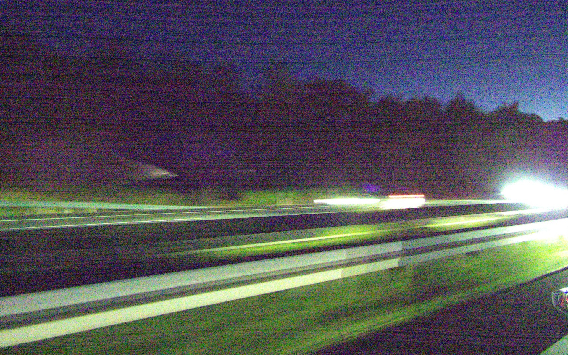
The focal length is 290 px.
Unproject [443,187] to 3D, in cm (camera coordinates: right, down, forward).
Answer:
(2261, 104, 4196)

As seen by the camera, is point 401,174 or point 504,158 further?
point 504,158

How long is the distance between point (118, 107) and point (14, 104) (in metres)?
6.77

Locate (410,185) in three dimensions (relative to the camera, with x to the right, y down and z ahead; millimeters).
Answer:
(16295, 765, 38261)

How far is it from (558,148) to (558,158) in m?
3.02

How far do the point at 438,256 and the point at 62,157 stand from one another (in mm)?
25061

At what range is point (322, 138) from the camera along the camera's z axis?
105 feet

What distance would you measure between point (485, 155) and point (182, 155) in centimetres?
4895

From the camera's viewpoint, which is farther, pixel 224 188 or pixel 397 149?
pixel 397 149

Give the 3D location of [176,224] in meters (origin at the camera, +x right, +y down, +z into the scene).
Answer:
(-4.15, 1.63, 11.07)

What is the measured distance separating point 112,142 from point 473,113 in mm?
53015

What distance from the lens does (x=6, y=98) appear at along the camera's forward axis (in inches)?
870

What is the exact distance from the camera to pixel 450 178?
44.8 m

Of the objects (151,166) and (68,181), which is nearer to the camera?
(68,181)

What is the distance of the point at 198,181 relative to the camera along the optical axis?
84.4ft

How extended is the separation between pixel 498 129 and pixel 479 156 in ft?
39.6

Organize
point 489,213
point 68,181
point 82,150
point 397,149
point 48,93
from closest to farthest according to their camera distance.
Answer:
1. point 489,213
2. point 68,181
3. point 48,93
4. point 82,150
5. point 397,149

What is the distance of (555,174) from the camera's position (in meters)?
66.4

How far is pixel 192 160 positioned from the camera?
2722cm

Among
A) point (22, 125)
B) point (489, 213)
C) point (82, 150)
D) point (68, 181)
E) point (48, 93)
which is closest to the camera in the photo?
point (489, 213)

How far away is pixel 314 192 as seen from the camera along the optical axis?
101 ft

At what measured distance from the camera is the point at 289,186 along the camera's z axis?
2955 centimetres

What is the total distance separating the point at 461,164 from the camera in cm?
4657
